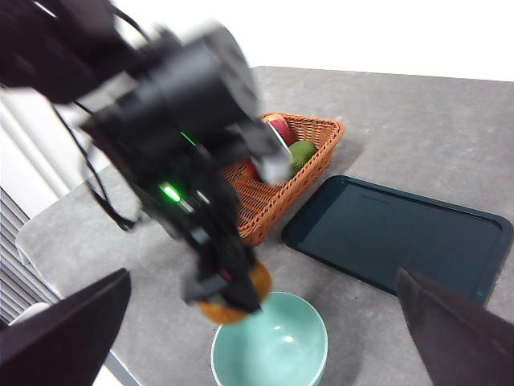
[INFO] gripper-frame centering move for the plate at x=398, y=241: Right 179 mm, down 163 mm
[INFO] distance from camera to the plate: 481 mm
